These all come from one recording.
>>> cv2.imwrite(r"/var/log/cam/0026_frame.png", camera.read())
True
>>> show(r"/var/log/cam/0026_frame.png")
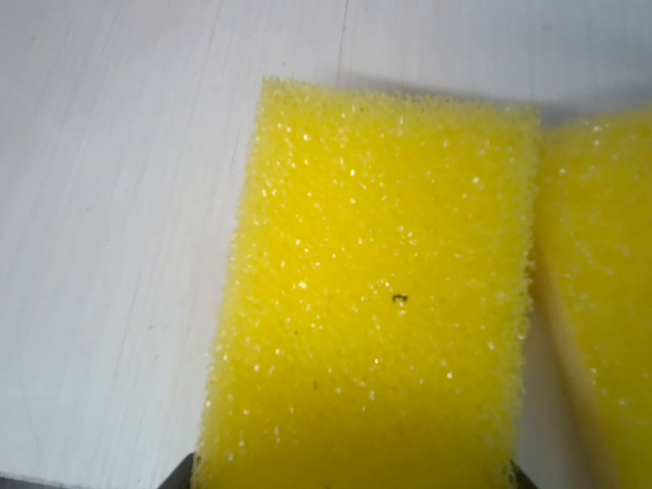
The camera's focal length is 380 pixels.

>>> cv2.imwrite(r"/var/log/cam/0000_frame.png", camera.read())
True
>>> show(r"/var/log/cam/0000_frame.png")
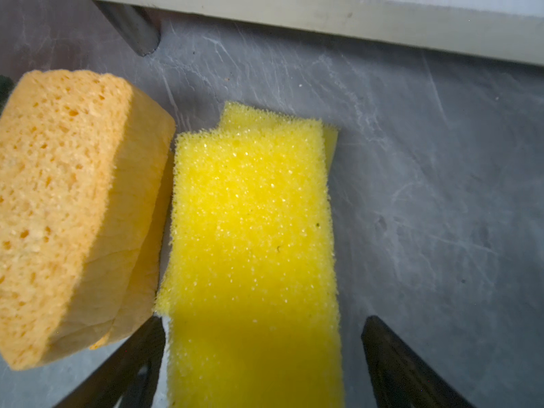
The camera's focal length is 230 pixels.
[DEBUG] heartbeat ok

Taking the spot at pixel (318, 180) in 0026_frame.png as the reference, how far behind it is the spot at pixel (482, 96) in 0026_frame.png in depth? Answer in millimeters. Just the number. 42
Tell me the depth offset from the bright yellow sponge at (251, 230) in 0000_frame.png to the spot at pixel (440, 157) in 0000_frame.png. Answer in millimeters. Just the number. 41
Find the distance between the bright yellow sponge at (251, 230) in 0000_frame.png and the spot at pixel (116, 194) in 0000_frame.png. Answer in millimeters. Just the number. 55
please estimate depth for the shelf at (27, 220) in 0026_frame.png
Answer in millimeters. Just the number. 150
